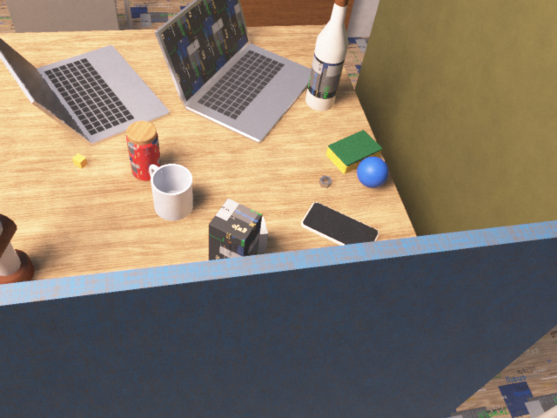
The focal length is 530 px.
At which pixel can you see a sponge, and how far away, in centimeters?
(352, 151), 125.3 centimeters

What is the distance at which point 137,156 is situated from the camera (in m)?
1.11

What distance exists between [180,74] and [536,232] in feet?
3.13

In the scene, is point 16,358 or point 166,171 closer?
point 16,358

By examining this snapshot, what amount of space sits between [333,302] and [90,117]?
92.1cm

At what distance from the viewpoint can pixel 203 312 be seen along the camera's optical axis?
20.34 inches

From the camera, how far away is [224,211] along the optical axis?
2.948 feet

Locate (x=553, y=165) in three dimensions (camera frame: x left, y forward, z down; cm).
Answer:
(-49.4, 95.4, -7.9)

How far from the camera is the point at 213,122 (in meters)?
1.30

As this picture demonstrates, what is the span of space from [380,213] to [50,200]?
28.14 inches

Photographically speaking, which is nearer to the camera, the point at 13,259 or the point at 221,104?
the point at 13,259

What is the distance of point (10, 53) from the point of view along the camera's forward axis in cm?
119.5

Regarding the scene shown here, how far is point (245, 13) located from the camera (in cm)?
270.6

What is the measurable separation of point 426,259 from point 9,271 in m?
0.77

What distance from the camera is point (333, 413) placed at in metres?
0.92

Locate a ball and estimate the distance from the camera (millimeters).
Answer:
(372, 171), 1180 millimeters

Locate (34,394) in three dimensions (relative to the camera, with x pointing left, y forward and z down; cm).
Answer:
(27.4, 59.5, 20.8)

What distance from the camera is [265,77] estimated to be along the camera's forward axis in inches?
55.71

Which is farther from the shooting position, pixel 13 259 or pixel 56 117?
pixel 56 117

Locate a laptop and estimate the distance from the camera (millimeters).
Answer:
(87, 92), 1310 millimeters
